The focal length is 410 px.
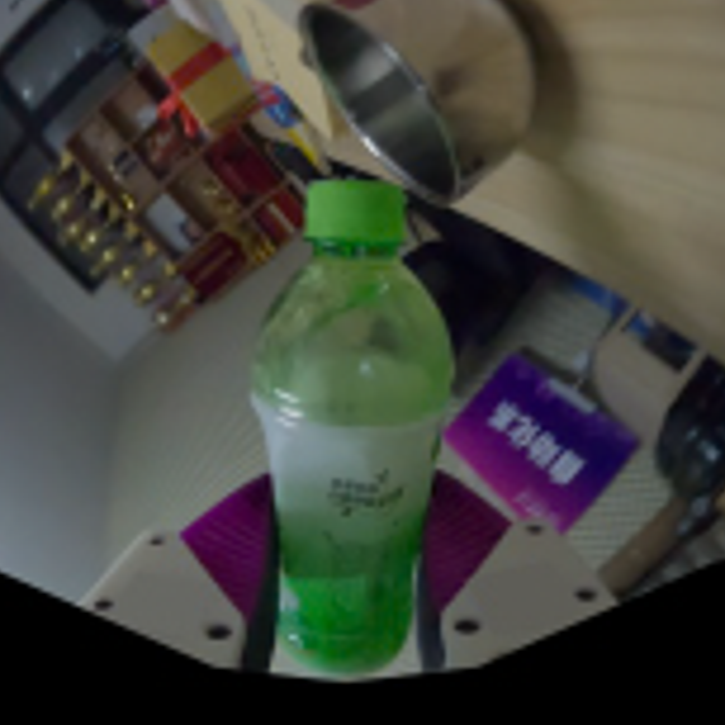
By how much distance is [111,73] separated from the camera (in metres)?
2.044

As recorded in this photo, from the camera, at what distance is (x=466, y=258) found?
132.5 cm

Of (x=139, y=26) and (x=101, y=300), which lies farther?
(x=101, y=300)

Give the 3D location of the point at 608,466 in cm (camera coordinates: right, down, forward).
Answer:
(72.1, 33.1, 103.3)

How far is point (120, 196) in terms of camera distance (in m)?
2.443

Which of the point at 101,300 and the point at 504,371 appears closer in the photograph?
the point at 504,371

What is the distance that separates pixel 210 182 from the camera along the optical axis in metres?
2.566

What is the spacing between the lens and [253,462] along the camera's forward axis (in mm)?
1867

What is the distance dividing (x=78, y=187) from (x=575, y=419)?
3.301 metres

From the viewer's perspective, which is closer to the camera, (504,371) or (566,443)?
(566,443)

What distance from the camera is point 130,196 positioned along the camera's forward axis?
246.7 centimetres

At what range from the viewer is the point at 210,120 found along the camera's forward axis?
0.532 meters

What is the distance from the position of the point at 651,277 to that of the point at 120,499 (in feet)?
9.324

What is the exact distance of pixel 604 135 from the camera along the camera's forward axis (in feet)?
0.371

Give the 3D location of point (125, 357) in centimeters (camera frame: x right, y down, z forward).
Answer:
(-217.7, 1.8, 338.3)

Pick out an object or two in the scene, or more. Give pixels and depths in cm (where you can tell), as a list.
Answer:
- purple packet (537,433): 122.3 cm
- clear plastic bottle (348,443)
- shiny metal cup (424,87)

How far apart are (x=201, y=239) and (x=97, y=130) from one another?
3.873 feet

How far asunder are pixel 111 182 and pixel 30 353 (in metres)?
1.432
